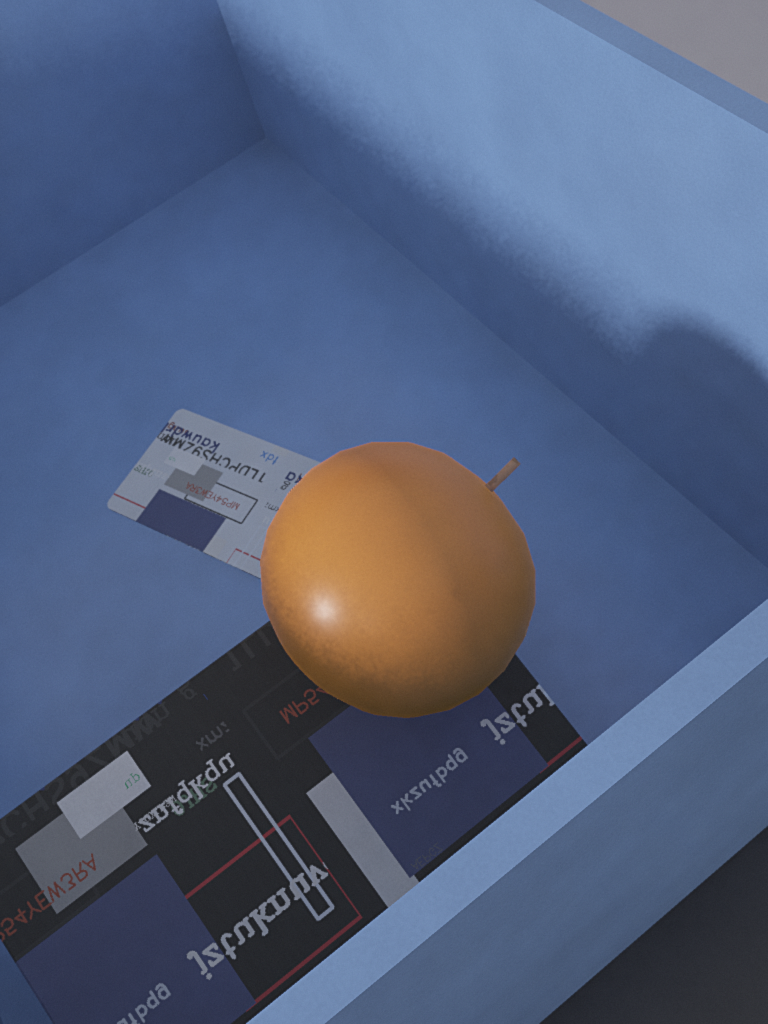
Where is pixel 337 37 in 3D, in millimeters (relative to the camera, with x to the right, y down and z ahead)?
(-17, -175, 378)

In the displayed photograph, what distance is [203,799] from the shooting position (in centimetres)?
28.7

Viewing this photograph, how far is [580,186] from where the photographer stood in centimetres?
30.1

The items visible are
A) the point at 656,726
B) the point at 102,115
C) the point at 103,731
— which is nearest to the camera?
the point at 656,726

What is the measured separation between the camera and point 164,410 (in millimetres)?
441

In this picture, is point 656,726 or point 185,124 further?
point 185,124

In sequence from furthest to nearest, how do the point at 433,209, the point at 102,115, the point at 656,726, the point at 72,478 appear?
the point at 102,115 > the point at 72,478 > the point at 433,209 > the point at 656,726

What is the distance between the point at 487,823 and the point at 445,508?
0.331ft

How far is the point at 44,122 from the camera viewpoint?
1.479 feet

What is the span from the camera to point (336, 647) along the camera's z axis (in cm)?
23.8

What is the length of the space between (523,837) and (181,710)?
15.8cm

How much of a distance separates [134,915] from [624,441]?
0.233 metres

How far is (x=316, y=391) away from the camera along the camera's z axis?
0.430 meters

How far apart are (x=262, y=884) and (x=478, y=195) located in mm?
237

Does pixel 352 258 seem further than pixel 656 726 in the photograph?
Yes

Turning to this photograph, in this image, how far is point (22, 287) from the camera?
0.497 metres

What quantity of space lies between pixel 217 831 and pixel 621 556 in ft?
0.552

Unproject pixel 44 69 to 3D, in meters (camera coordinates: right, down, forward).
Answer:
(-0.144, -0.188, 0.436)

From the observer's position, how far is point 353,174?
1.480 ft

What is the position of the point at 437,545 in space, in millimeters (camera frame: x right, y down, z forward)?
(12, 8, 234)

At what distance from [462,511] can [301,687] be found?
86 mm

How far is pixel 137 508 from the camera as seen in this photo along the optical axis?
16.37 inches
